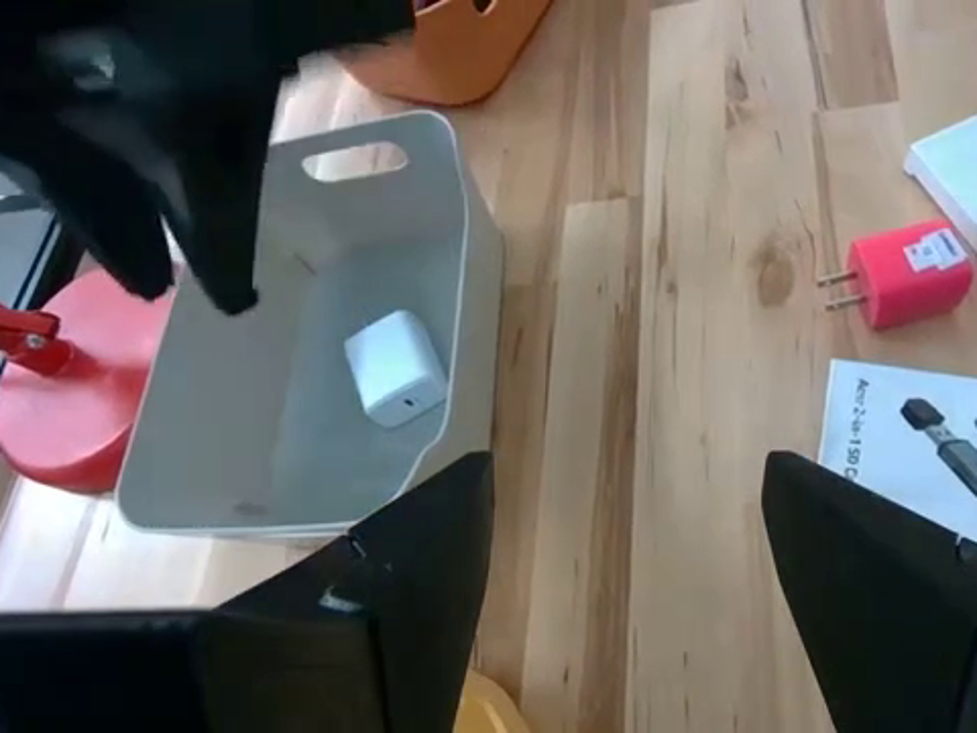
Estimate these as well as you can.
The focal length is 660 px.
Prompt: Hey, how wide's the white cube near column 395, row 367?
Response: 4.2cm

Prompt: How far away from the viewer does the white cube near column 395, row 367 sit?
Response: 32.5cm

